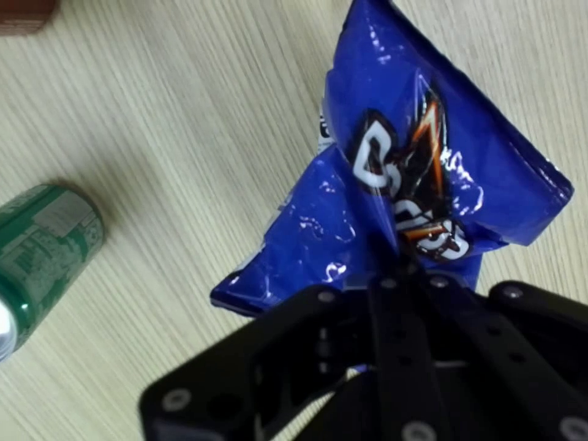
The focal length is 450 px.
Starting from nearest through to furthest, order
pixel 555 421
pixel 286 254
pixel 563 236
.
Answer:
pixel 555 421
pixel 286 254
pixel 563 236

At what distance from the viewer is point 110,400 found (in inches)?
13.80

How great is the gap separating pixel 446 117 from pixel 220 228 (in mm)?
184

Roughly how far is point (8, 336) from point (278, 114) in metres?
0.172

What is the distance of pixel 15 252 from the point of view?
0.206 m

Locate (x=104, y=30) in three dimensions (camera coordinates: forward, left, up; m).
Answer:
(0.247, 0.103, 0.103)

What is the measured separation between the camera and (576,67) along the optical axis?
0.250 meters

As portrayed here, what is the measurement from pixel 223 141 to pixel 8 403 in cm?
27.4

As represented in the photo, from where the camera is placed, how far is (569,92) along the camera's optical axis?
25.5 centimetres

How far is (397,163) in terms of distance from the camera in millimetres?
141

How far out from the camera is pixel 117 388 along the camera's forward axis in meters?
0.345

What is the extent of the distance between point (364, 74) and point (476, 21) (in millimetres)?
145

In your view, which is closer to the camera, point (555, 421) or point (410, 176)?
point (555, 421)

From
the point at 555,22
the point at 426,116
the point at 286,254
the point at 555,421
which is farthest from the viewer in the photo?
the point at 555,22

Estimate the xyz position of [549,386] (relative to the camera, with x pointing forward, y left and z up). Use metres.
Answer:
(0.078, -0.045, -0.029)

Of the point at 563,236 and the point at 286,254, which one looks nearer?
the point at 286,254

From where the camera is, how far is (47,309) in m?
0.220

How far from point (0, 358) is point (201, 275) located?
0.125 meters

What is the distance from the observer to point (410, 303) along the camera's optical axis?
11.6cm

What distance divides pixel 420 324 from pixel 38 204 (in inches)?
8.65

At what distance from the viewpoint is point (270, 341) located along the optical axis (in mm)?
102

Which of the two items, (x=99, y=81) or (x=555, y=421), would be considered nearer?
(x=555, y=421)

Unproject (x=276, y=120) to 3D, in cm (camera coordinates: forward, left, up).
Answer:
(26.3, 1.0, 5.9)
